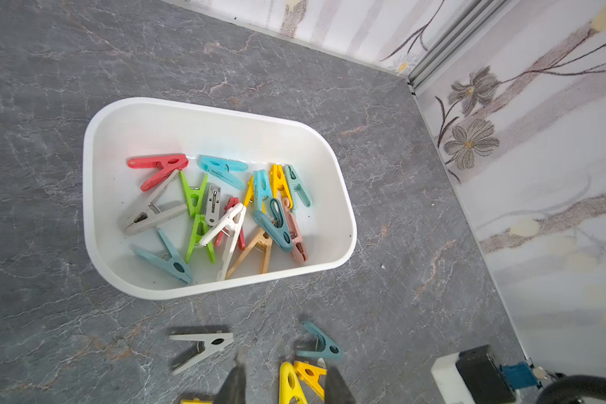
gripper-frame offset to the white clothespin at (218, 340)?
Left by 59 mm / down by 105 mm / forward by 109 mm.
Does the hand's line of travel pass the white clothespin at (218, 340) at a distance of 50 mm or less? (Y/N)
N.
